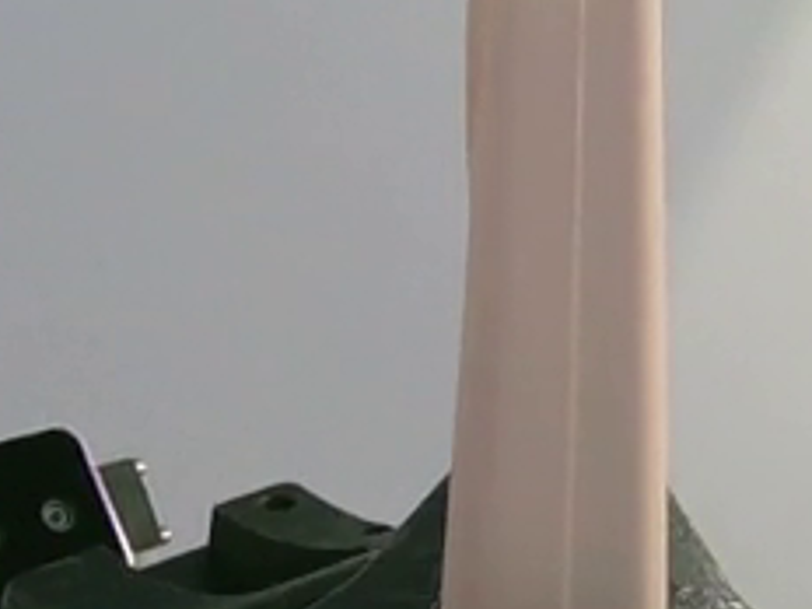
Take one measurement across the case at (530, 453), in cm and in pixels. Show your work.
Actual span ≈ 1.3 cm
Edges: (453, 453), (666, 453)
Apparent span = 666 - 453 = 213 px
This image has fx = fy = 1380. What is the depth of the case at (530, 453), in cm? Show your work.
Depth = focal length * actual span / apparent span = 1380 * 1.3 / 213 = 8.4 cm
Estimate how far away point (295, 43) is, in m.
0.85
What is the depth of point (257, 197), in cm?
83.5
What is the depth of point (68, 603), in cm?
25.1
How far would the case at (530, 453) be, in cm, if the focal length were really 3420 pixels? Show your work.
Depth = focal length * actual span / apparent span = 3420 * 1.3 / 213 = 20.9 cm
